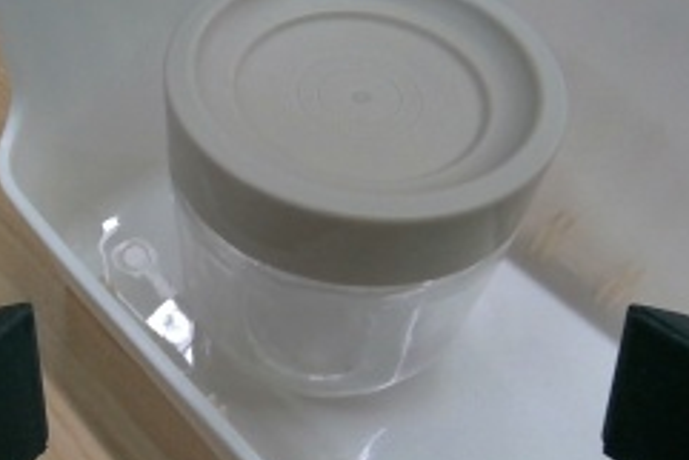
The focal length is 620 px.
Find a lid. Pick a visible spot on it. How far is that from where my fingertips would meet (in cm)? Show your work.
Where the fingertips would meet: at (316, 330), depth ≈ 11.2 cm
Lid: at (367, 101), depth ≈ 12.7 cm
Ahead = object depth - fingertip depth = 12.7 - 11.2 = 1.5 cm
Right of the fingertips ≈ 1.2 cm
Down from the fingertips ≈ -4.6 cm
Total distance = sqrt(ahead^2 + right^2 + down^2) = sqrt(1.5^2 + 1.2^2 + (-4.6)^2) = 5.0 cm
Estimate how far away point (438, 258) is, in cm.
11.1
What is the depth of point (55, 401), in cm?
17.7
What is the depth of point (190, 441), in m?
0.172
